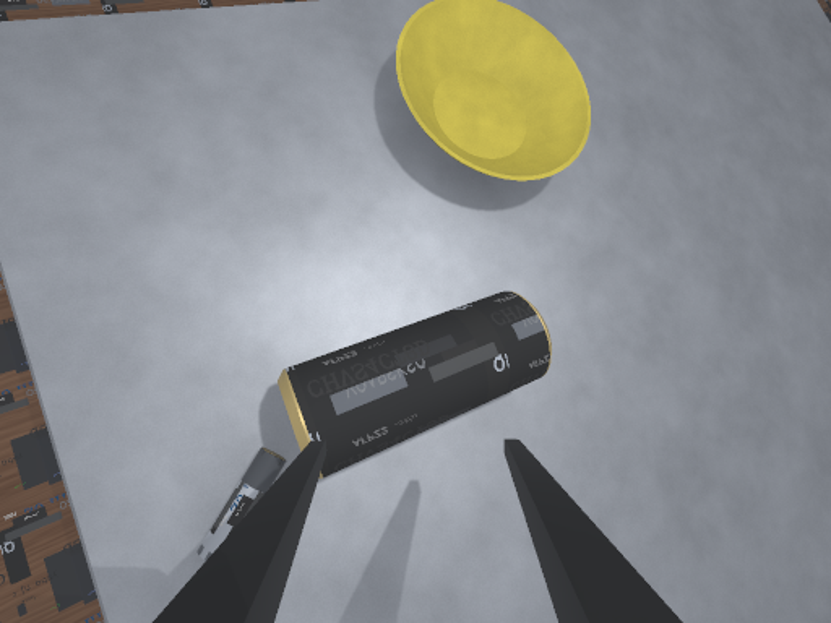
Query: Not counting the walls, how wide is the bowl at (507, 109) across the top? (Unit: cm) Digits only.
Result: 13.2
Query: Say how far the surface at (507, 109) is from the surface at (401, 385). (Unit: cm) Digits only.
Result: 22.5
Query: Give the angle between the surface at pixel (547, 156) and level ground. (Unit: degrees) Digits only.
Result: 43
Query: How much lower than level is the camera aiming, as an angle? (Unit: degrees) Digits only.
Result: 69
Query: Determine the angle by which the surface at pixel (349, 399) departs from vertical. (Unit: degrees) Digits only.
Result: 85
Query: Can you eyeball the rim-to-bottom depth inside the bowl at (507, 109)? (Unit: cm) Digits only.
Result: 2.8
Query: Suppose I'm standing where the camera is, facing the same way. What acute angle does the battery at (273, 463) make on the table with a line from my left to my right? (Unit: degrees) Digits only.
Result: 62
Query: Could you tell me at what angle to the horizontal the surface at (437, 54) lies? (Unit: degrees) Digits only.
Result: 39
